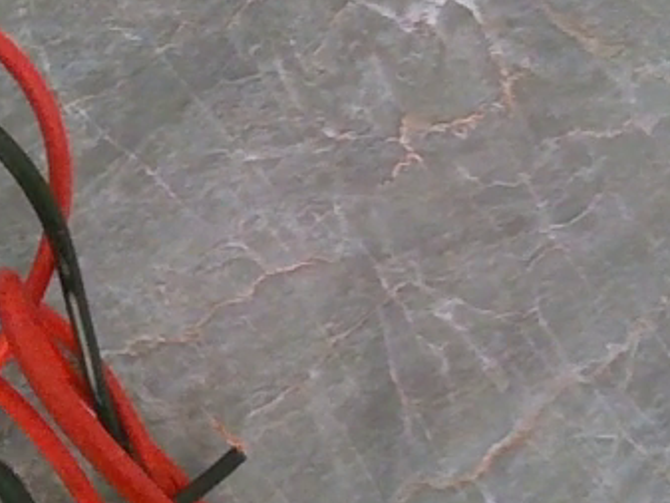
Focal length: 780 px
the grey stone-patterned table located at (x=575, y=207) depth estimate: 18.7 cm
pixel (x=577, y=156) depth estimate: 19.0 cm
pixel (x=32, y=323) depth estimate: 11.5 cm
